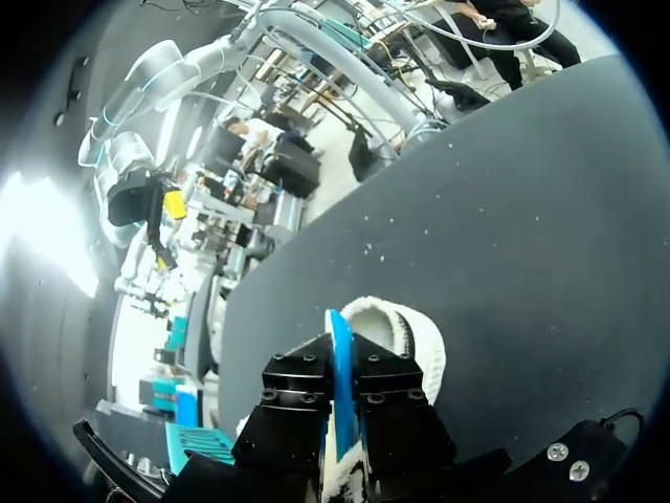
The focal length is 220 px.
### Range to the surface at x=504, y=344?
4.1 inches

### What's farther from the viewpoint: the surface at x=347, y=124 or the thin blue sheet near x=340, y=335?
the surface at x=347, y=124

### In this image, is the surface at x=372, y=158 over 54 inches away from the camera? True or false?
false

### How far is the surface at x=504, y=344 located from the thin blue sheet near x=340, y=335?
4.1 inches

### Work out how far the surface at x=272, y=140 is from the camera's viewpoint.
85.8 inches

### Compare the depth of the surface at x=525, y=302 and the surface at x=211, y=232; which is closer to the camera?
the surface at x=525, y=302

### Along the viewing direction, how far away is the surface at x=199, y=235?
132.4 inches

